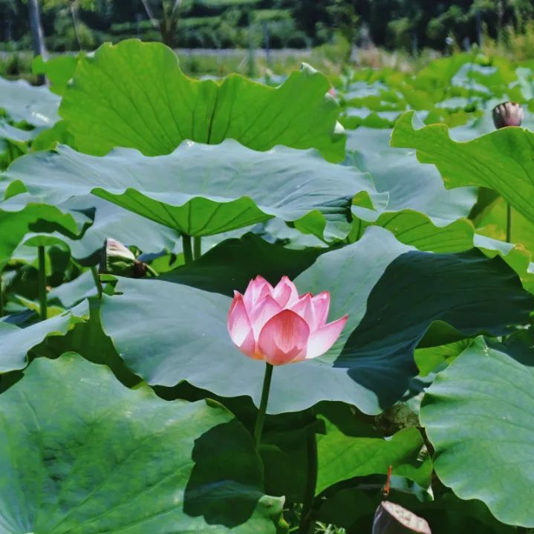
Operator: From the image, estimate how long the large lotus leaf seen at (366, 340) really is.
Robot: The physical length of the large lotus leaf seen at (366, 340) comes to roughly 0.60 metres.
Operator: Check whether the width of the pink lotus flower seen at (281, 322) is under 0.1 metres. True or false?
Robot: False.
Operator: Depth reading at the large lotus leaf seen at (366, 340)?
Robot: Relative to the camera, the large lotus leaf seen at (366, 340) sits at a depth of 1.89 metres.
